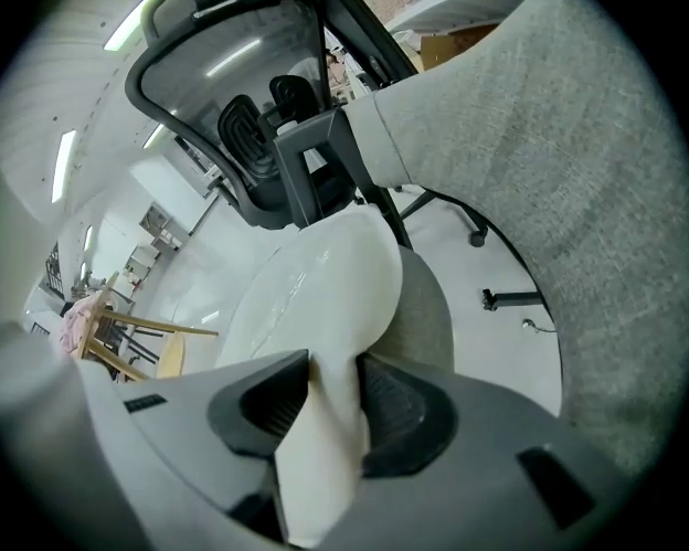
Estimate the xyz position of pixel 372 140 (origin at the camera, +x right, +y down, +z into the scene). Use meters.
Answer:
(0.034, -0.153, 0.159)

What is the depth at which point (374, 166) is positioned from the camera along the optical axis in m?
0.186

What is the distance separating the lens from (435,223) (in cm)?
75.2

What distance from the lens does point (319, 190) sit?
19.13 inches

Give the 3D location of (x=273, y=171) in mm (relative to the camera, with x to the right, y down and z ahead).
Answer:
(-214, -318, 433)

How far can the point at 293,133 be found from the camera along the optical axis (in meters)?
0.176

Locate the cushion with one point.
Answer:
[310,288]

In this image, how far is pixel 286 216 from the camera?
50.3 centimetres

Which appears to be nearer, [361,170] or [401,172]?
[401,172]

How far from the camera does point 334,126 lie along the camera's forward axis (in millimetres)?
160

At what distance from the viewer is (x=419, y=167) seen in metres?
0.152

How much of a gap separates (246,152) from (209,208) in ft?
17.524

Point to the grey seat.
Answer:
(425, 313)

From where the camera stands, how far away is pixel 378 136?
0.494ft

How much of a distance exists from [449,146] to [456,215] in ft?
2.568

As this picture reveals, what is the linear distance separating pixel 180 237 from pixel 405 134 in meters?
4.951

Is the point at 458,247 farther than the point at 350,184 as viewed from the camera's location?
Yes

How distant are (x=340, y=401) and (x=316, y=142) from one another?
0.899ft

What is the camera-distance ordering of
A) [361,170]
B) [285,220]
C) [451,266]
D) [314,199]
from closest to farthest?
1. [361,170]
2. [314,199]
3. [285,220]
4. [451,266]
